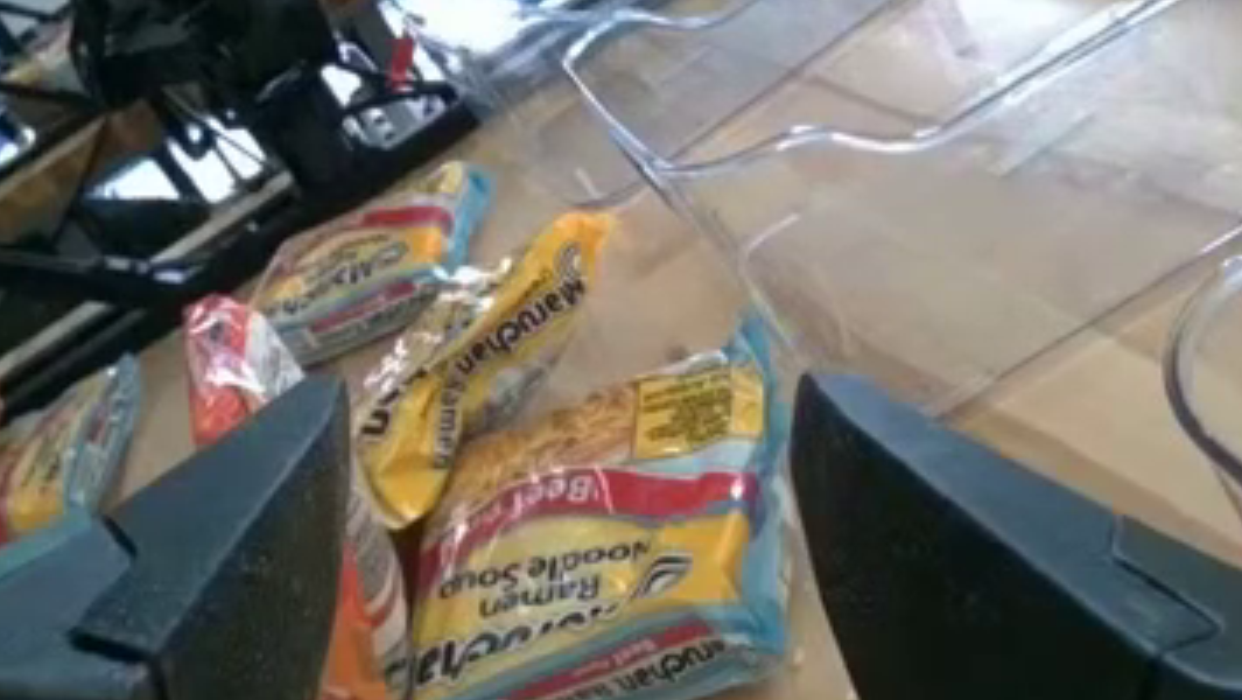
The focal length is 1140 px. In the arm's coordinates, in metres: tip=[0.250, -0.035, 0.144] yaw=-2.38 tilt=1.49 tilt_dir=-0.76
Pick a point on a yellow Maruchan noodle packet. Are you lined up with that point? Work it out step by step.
Yellow Maruchan noodle packet: pixel (463, 369)
Where the gripper would land, going straight down: below the image
Gap right in the image ≈ -0.085 m
Gap up in the image ≈ 0.226 m
Image right, in the arm's axes = (cos(yaw), sin(yaw)) = (cos(-2.38), sin(-2.38)) = (-0.724, -0.690)
Image up, in the arm's axes = (-sin(yaw), cos(yaw)) = (0.690, -0.724)
Move = gap right × image right + gap up × image up = -0.085 × (-0.724, -0.690) + 0.226 × (0.690, -0.724) = (0.217, -0.105) m
Goal = tip + move = (0.250, -0.035) + (0.217, -0.105) = (0.467, -0.140) m
Distance to move = √(0.217² + (-0.105)²) = 0.241 m
Lined up (within 0.02 m)? 0.241 ≥ 0.02, so no
